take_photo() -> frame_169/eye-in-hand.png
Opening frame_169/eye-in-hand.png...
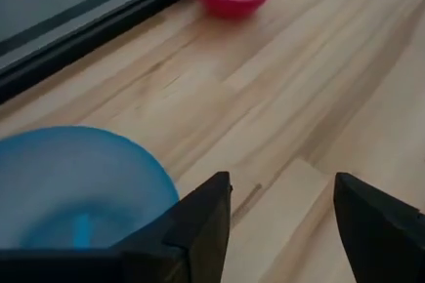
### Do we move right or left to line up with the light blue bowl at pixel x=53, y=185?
left

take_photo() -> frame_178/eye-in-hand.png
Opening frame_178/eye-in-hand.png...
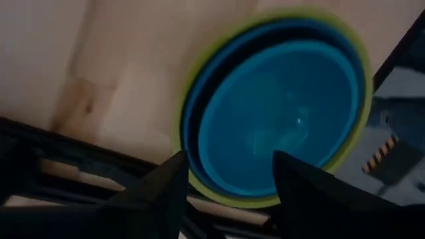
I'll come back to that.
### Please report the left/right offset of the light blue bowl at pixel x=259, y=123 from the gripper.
right: 38 mm

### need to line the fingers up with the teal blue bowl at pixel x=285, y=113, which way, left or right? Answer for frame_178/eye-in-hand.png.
right

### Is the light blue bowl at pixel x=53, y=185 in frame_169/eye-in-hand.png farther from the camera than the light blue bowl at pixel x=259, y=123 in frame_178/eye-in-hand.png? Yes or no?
yes

